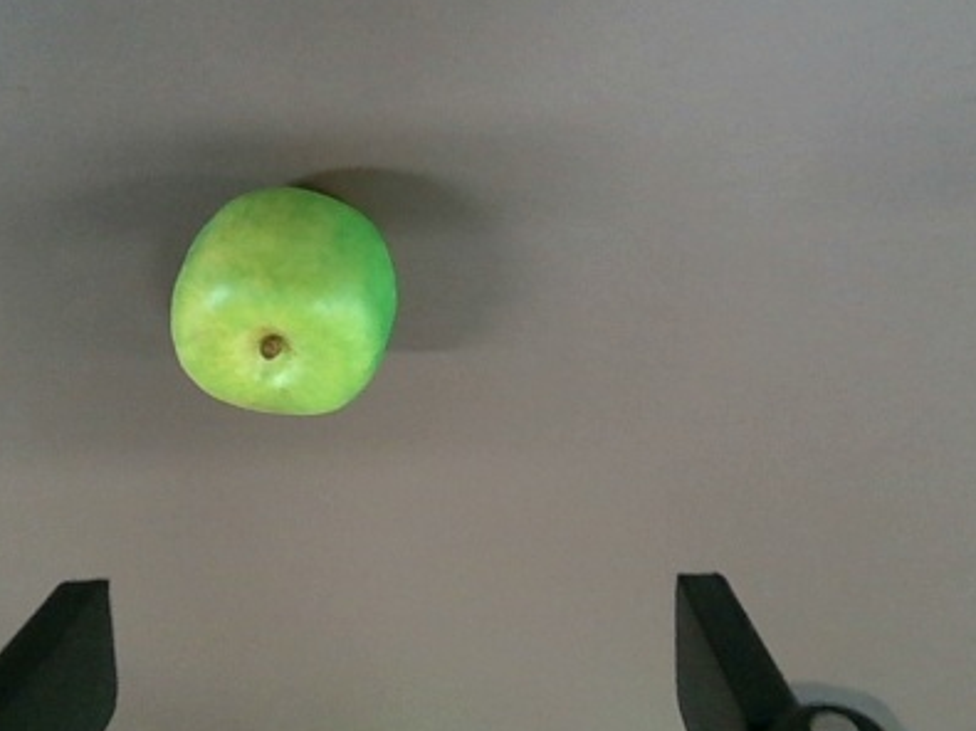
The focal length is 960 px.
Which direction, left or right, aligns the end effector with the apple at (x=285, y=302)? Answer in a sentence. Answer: To grasp the apple at (x=285, y=302), the jaws have to slide left.
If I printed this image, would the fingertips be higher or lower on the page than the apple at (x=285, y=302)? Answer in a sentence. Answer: In the image, the fingertips appear lower than the apple at (x=285, y=302).
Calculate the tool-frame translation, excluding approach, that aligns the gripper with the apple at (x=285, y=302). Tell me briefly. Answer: The gripper should go 4.4 cm left and 2.4 cm up.
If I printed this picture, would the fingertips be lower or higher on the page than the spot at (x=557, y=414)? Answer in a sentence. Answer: The fingertips are lower in the picture.
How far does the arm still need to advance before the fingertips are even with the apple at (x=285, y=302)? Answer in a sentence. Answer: In the gripper's forward direction, the gap from the tips to the apple at (x=285, y=302) measures 15.3 cm.
